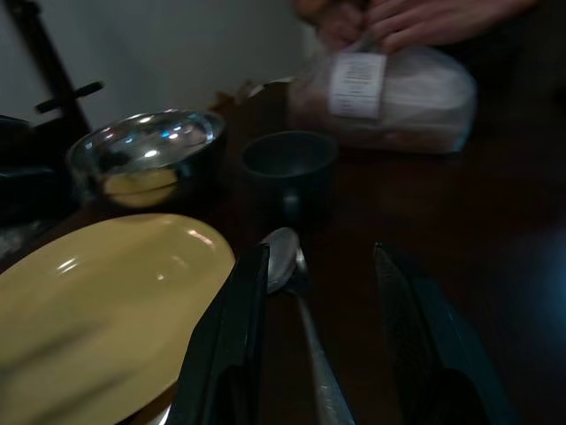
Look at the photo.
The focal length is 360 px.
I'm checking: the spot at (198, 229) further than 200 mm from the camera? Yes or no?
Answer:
Yes
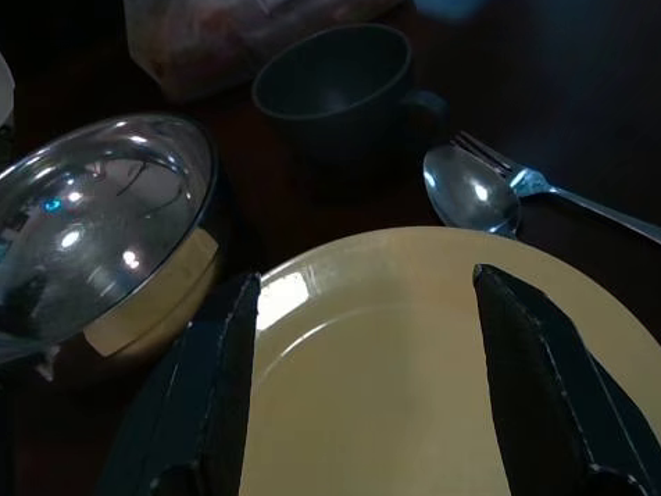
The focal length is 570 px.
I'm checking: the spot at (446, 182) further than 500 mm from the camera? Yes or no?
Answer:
No
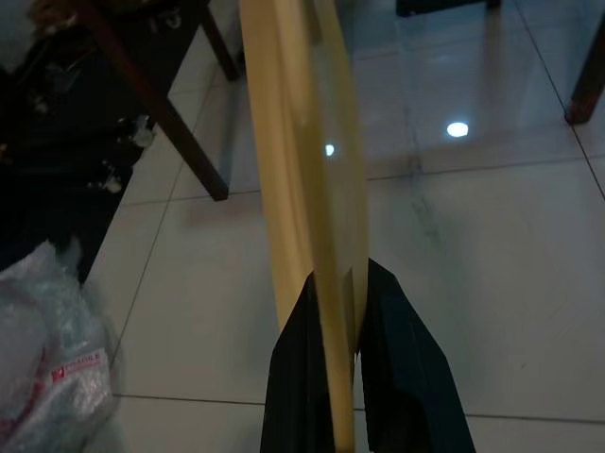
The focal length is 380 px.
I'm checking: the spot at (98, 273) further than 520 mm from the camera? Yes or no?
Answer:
Yes
